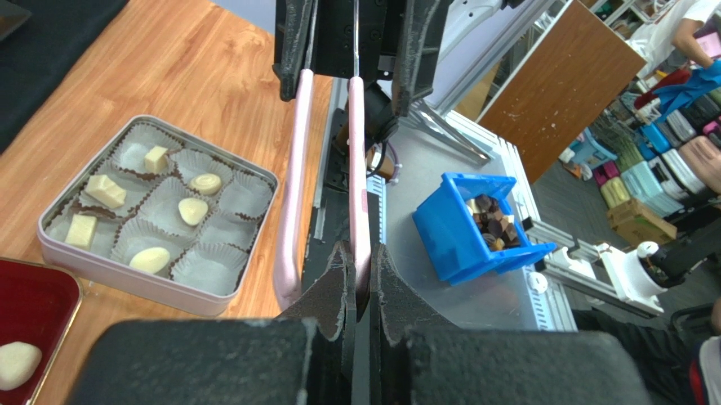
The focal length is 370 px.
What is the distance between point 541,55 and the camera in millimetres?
2181

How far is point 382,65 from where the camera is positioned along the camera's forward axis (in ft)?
0.718

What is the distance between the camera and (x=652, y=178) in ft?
10.638

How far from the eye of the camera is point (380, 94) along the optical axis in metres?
0.543

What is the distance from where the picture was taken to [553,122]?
2458mm

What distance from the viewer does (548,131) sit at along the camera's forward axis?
2505 millimetres

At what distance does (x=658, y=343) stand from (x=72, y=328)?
1.207 metres

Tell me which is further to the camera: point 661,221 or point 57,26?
point 661,221

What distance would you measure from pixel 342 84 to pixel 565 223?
2.652 m

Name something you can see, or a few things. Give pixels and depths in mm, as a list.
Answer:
- red tray (38, 300): 324 mm
- pale square tin (127, 277): 337 mm
- blue bin (449, 245): 579 mm

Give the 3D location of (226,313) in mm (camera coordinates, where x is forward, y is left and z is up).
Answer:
(404, 154, -119)

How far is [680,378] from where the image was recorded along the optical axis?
2.635 feet

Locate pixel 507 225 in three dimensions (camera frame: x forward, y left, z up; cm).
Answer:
(68.1, -26.5, -3.7)

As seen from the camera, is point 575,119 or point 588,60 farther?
point 575,119

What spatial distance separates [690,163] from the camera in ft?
10.047

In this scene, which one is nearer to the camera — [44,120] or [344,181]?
[44,120]

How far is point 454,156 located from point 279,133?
42.9 cm

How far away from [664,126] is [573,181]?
95.0cm
